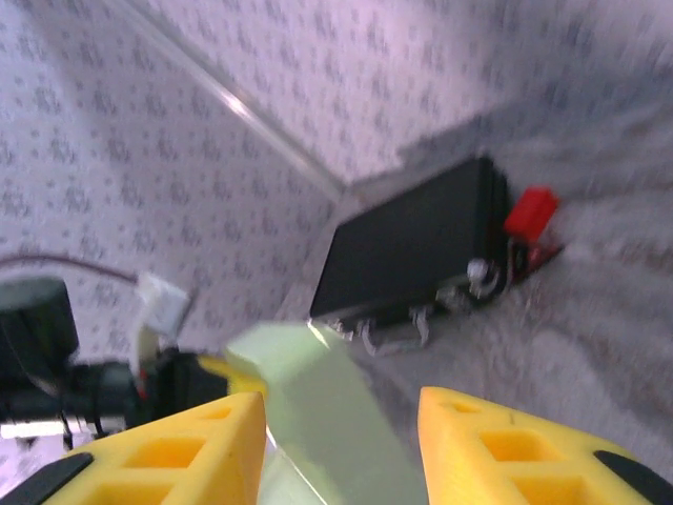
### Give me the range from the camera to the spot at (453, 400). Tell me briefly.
I'd estimate 8.3 centimeters.

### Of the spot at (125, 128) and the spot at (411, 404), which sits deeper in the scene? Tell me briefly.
The spot at (125, 128), it's more distant.

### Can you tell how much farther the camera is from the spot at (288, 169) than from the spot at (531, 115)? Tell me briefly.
36.4 centimeters behind.

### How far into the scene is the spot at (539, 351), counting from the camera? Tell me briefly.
Around 39.5 centimeters.

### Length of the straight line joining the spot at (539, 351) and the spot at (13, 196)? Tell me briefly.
Around 80.0 centimeters, point to point.

